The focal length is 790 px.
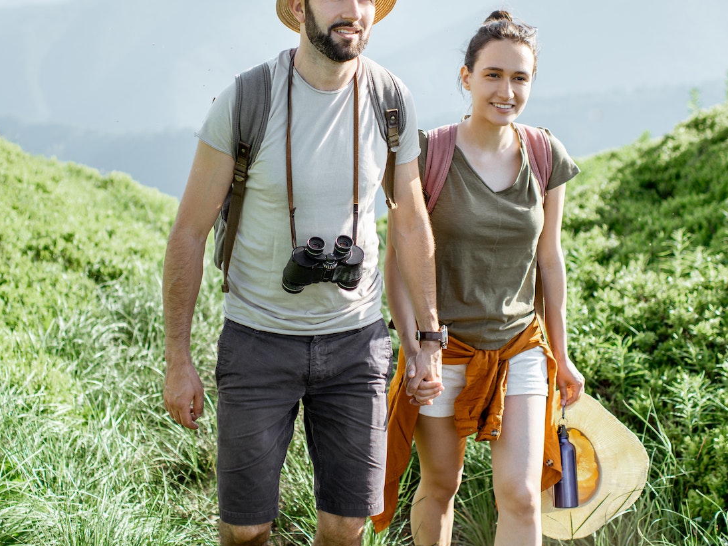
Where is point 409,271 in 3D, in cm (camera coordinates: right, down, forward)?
(17, -1, 301)

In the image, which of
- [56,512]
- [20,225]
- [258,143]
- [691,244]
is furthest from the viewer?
[20,225]

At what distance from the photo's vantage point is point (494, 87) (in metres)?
3.16

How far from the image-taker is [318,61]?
110 inches

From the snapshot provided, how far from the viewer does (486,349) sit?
10.5 feet

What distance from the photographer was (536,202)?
3.24 m

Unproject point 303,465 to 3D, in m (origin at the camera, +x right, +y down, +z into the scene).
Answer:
(-0.35, 1.09, 4.47)

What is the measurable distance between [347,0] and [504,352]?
4.86 ft

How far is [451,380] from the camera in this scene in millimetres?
3214

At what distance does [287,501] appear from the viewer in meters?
4.41

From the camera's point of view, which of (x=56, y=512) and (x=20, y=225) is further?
(x=20, y=225)

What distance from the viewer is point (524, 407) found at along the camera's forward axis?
316 cm

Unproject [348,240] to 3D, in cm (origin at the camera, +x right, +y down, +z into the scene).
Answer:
(-6, -12, 279)

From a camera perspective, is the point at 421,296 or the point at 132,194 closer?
the point at 421,296

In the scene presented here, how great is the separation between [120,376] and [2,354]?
899mm

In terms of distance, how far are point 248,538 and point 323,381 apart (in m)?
0.67

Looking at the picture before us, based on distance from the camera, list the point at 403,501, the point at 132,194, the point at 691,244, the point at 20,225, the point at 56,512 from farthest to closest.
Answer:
the point at 132,194
the point at 20,225
the point at 691,244
the point at 403,501
the point at 56,512

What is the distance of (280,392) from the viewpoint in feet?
9.45

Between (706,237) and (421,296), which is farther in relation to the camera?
(706,237)

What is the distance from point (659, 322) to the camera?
5.18 m

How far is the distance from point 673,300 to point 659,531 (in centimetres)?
185

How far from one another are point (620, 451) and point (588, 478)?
188 mm

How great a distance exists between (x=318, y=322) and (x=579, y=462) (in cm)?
156
